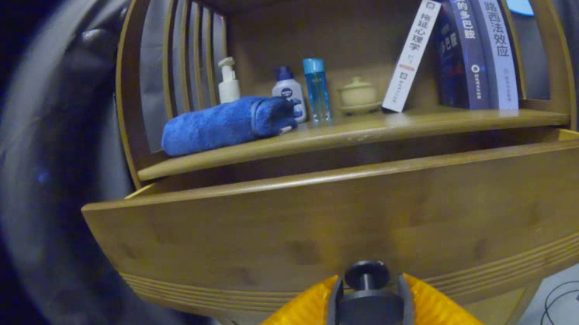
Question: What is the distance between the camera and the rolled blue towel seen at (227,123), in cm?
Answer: Approx. 30 cm.

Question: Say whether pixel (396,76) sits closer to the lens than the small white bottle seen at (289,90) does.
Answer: Yes.

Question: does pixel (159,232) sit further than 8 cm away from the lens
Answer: Yes.

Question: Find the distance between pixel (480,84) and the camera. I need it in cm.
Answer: Approx. 27 cm.

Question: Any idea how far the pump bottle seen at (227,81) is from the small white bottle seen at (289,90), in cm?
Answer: Approx. 13 cm.

